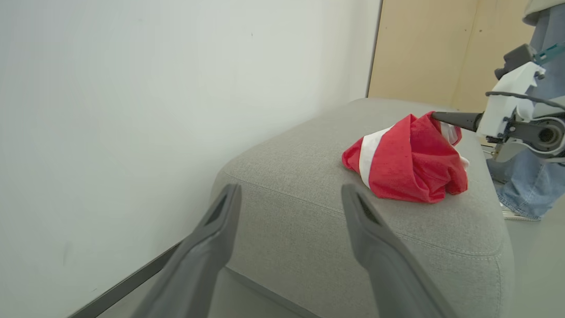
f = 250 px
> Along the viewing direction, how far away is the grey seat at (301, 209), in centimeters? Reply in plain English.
The z-distance from the camera to the grey seat at (301, 209) is 42.9 cm.
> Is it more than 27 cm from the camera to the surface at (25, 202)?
yep
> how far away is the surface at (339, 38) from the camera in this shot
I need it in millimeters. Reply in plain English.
Along the camera's viewing axis, the surface at (339, 38) is 1237 mm out.
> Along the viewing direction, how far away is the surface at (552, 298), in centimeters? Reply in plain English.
Seen from the camera, the surface at (552, 298) lies at a depth of 57.4 cm.
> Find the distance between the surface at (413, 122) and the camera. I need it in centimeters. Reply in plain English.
From the viewpoint of this photo, the surface at (413, 122) is 39.1 cm away.
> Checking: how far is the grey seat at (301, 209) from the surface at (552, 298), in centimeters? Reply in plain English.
distance from the grey seat at (301, 209) to the surface at (552, 298) is roughly 76.5 cm
